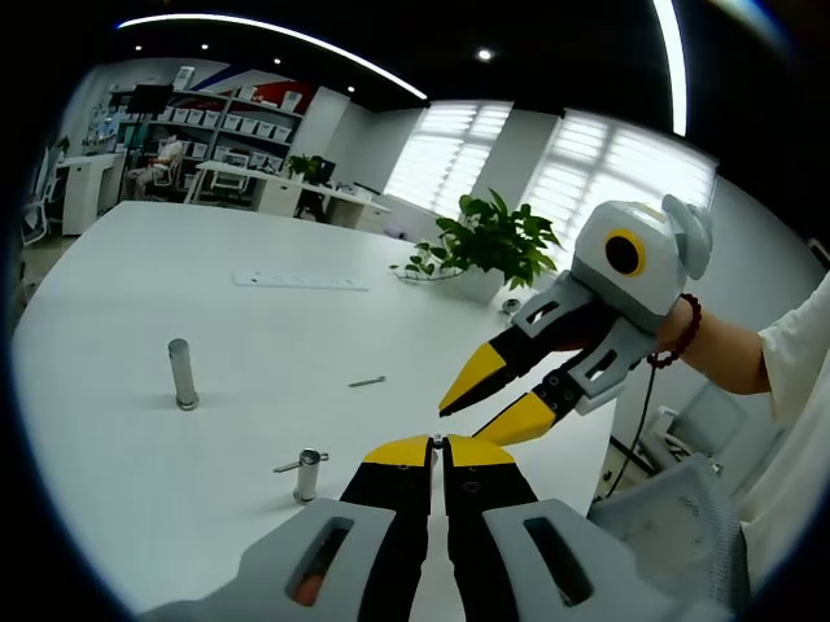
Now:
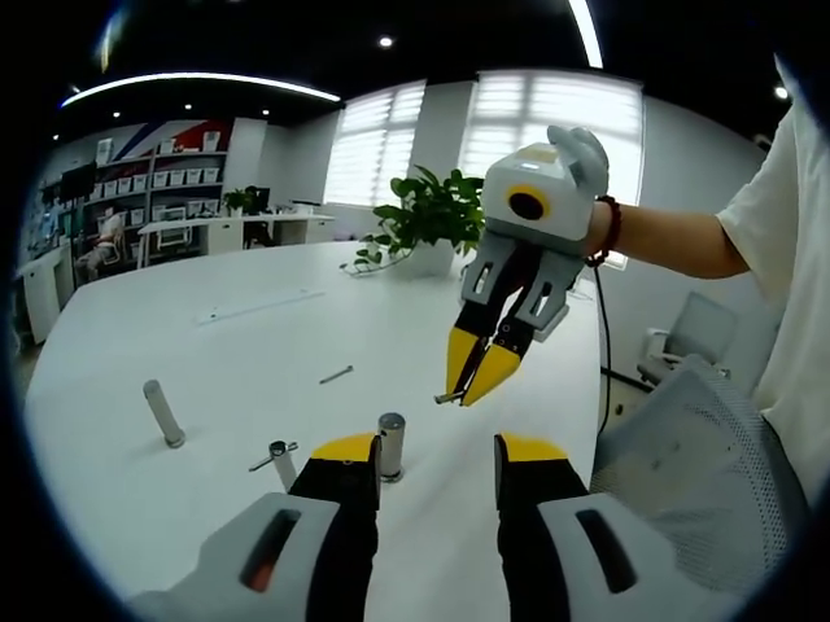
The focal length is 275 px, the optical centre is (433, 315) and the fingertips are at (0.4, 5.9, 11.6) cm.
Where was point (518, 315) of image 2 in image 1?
[571, 372]
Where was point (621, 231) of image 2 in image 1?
[695, 337]
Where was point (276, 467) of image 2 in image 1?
[299, 476]
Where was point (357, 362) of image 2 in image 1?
[389, 373]
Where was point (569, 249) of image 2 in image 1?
[645, 324]
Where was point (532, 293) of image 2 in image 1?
[594, 355]
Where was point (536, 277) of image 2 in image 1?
[603, 341]
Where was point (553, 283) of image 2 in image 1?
[618, 353]
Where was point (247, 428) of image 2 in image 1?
[267, 413]
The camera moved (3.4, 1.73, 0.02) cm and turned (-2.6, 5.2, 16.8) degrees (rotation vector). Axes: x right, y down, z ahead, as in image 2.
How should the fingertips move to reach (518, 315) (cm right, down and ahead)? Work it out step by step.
Match in image 1: (571, 372)
Lens distortion: too large to triangulate
Depth by eye ≈ 17.3 cm
Right of the camera ≈ 5.5 cm
Down from the camera ≈ 0.0 cm
Offset = (right, down, depth) − fingertips = (5.5, 0.0, 17.3) − (0.4, 5.9, 11.6) = (5.1, -5.9, 5.7) cm
Is that point where the fingertips would close? no
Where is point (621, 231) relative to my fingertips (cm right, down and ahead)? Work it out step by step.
Match in image 1: (695, 337)
Lens distortion: too large to triangulate
Depth by eye ≈ 19.6 cm
Right of the camera ≈ 16.9 cm
Down from the camera ≈ -7.6 cm
Offset = (right, down, depth) − fingertips = (16.9, -7.6, 19.6) − (0.4, 5.9, 11.6) = (16.5, -13.5, 8.0) cm
Is that point where the fingertips would close? no
